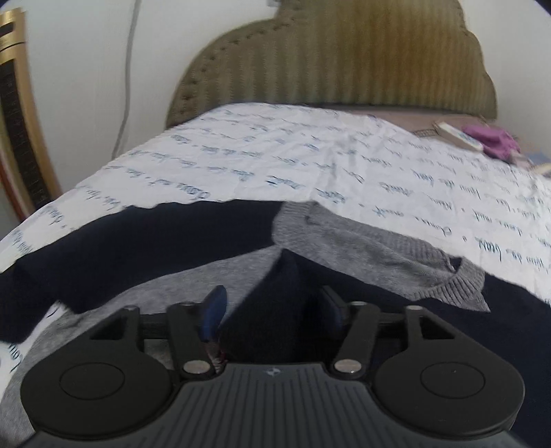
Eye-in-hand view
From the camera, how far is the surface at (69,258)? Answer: 15.9 cm
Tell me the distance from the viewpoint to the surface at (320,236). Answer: 23.0 cm
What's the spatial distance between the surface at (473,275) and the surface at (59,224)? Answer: 45.9 cm
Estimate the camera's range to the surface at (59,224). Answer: 24.9 cm
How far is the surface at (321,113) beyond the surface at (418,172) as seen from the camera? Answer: 21.0 cm
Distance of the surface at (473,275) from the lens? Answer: 17.2 cm
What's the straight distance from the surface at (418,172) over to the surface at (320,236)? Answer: 23.9 cm
